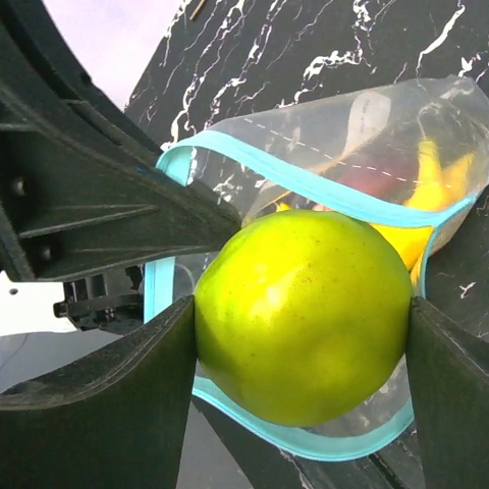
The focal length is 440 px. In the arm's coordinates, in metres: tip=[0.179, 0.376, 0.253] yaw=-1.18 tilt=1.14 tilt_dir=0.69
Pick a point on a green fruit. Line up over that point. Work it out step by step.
Green fruit: at (304, 287)
Going straight down, the gripper lands at: (303, 305)
Offset right in the picture ~ 0.020 m
Offset up in the picture ~ 0.003 m
Picture right, in the arm's axes = (cos(yaw), sin(yaw)) = (cos(-1.18), sin(-1.18)) = (0.381, -0.925)
Picture up, in the arm's axes = (-sin(yaw), cos(yaw)) = (0.925, 0.381)
Move = offset right * picture right + offset up * picture up = 0.020 * (0.381, -0.925) + 0.003 * (0.925, 0.381) = (0.010, -0.017) m
Goal = tip + move = (0.179, 0.376) + (0.010, -0.017) = (0.189, 0.359) m
Length of the move = sqrt(0.010**2 + (-0.017)**2) = 0.01972 m
Lined up to begin with (within 0.02 m)? 0.01972 < 0.02, so yes
